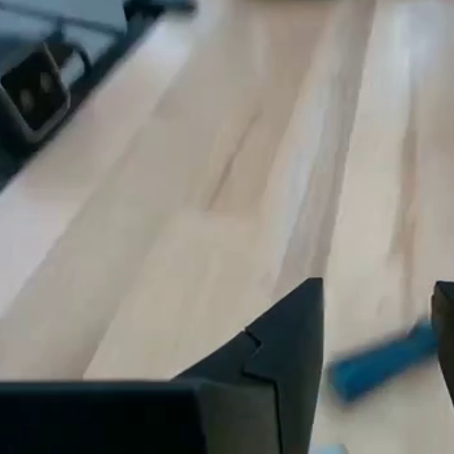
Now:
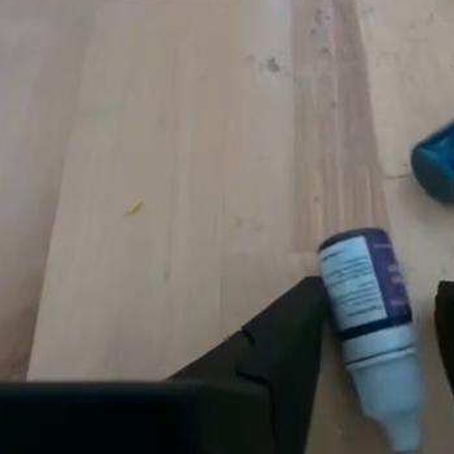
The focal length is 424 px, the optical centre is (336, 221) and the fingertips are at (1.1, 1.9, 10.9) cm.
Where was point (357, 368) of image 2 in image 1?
out of view
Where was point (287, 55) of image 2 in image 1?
[277, 276]
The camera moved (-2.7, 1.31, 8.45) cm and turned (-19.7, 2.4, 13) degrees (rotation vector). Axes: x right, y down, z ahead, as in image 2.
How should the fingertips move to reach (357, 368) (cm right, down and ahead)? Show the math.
In image 1: out of view, so can't triangulate
Estimated depth ≈ 9.4 cm
Right of the camera = (x − centre x) × depth ÷ focal length = (357 − 336) × 9.4 ÷ 424 = 0.5 cm
Down from the camera = (y − centre y) × depth ÷ focal length = (368 − 221) × 9.4 ÷ 424 = 3.3 cm
From the fingertips = (right, down, depth) − fingertips = (0.5, 3.3, 9.4) − (1.1, 1.9, 10.9) = (-0.6, 1.4, -1.5) cm
Is that point where the fingertips would close? yes
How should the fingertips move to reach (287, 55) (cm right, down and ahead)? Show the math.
In image 1: (277, 276)
Lens distortion: small
With the camera's turn undone = (277, 276) rotated by (19.7, -2.4, -13) degrees = (255, 144)
Shift in y = 144 − 55 = 89 px
Pixels from centre = 144 − 221 = -77 px
Depth = (focal length × move down − pixels from centre × move ahead) ÷ shift = (424 × 1.31 − (-77) × 8.45) ÷ 89 = (555.44 − (-650.65)) ÷ 89 = 1206.09 ÷ 89 = 13.6 cm
Right of the camera = (x − centre x) × depth ÷ focal length = (287 − 336) × 13.6 ÷ 424 = -1.6 cm
Down from the camera = (y − centre y) × depth ÷ focal length = (55 − 221) × 13.6 ÷ 424 = -5.3 cm
From the fingertips = (right, down, depth) − fingertips = (-1.6, -5.3, 13.6) − (1.1, 1.9, 10.9) = (-2.7, -7.2, 2.7) cm
Is that point where the fingertips would close? no
